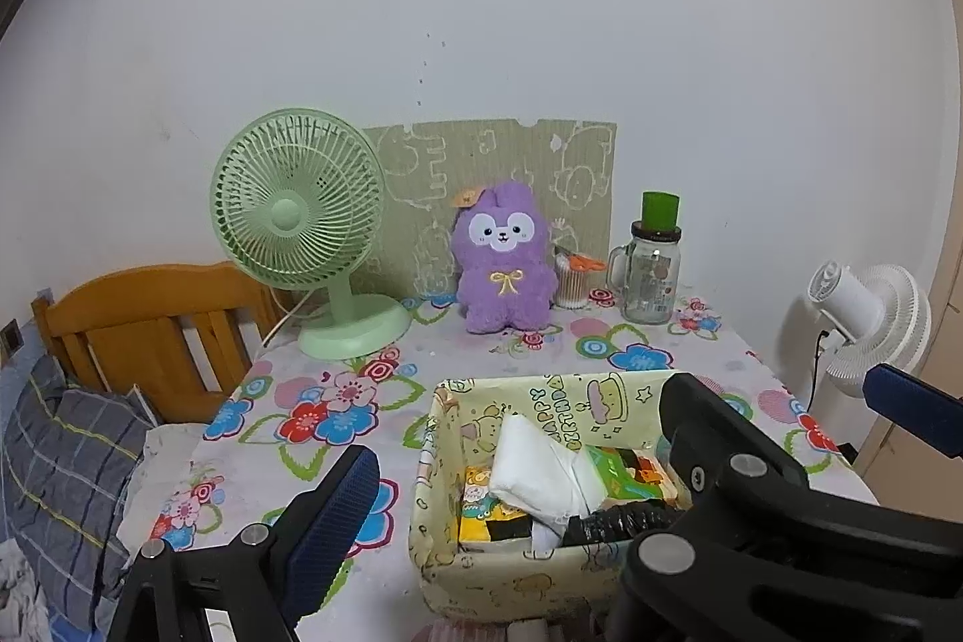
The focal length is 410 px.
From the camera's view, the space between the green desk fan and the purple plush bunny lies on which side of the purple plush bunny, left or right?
left
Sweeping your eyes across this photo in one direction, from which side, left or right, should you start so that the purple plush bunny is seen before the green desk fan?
right
